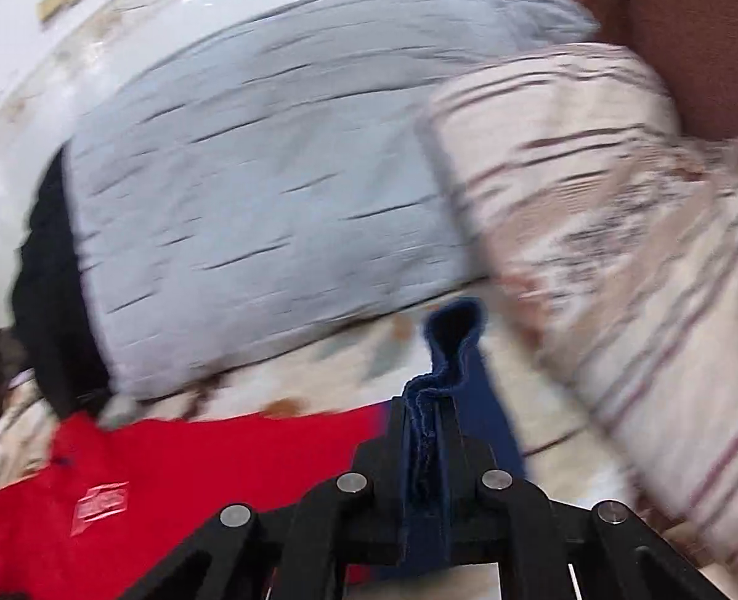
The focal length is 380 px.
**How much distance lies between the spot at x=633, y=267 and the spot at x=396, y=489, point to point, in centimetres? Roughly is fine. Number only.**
20

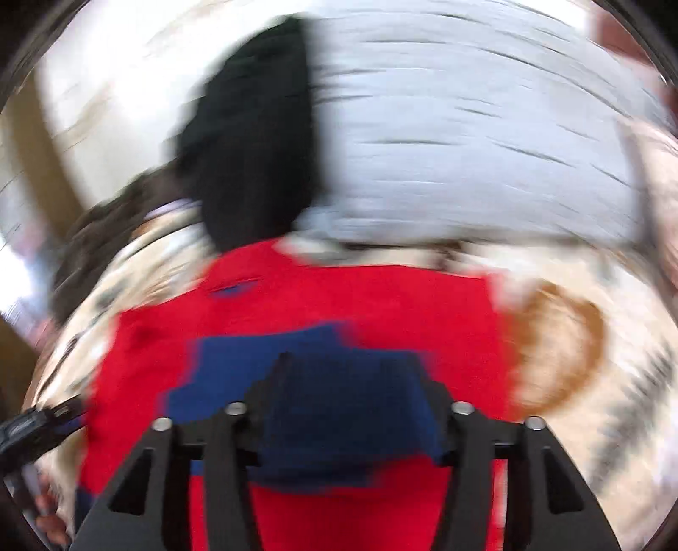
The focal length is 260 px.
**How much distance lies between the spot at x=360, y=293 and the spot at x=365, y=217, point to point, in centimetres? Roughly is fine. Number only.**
8

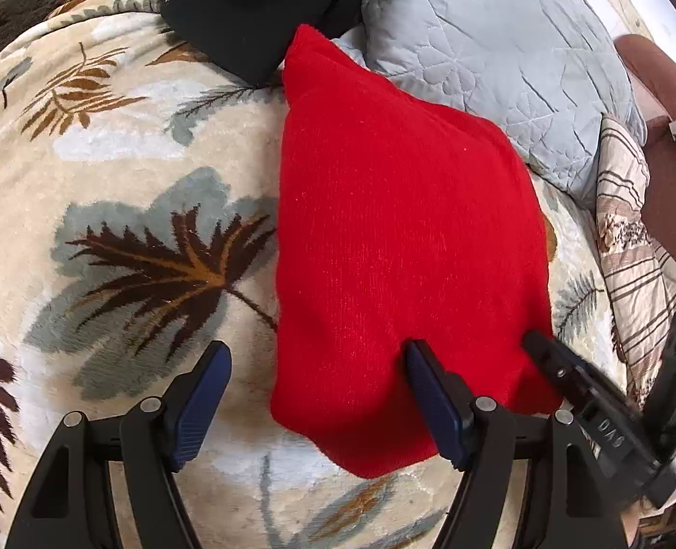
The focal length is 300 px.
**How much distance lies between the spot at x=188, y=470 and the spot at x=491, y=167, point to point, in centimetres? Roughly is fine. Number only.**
24

